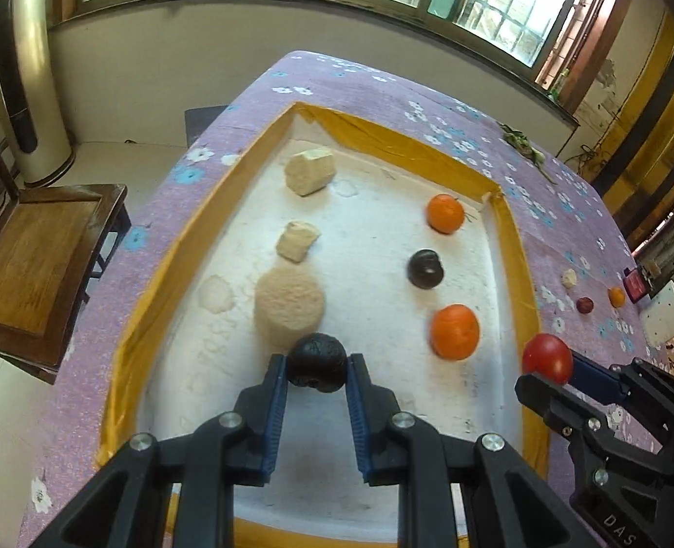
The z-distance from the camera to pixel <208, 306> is 0.158 m.
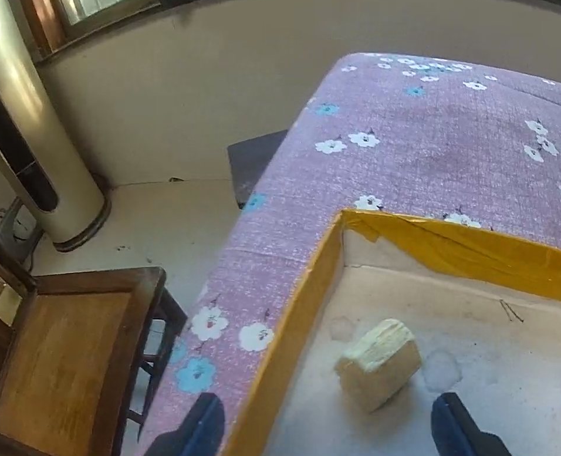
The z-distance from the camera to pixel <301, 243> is 0.236 m.
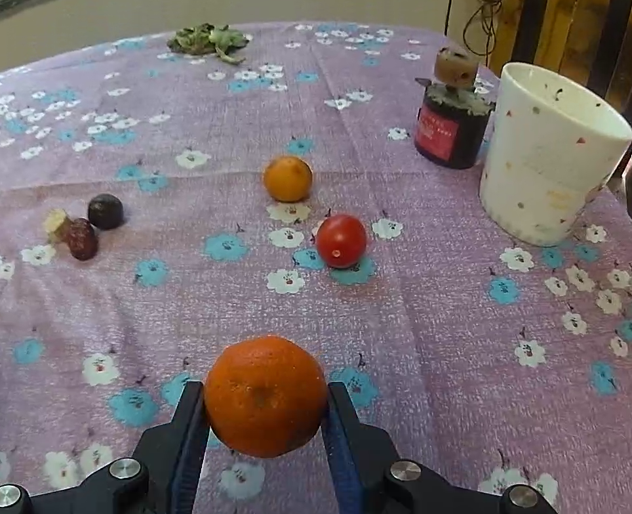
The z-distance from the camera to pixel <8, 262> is 0.219 m.
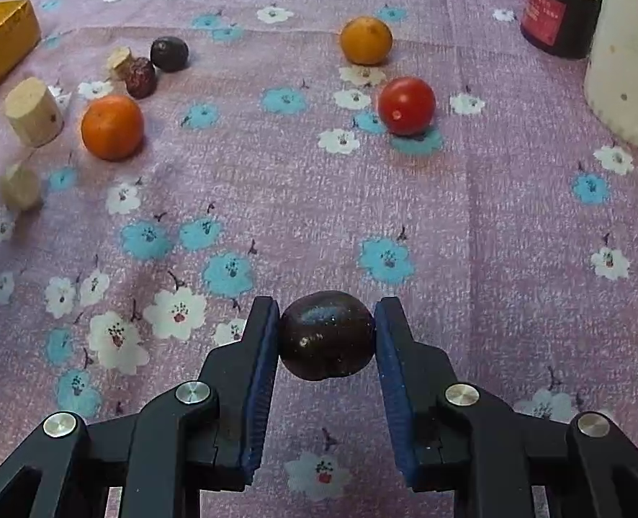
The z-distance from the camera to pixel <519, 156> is 0.208 m.
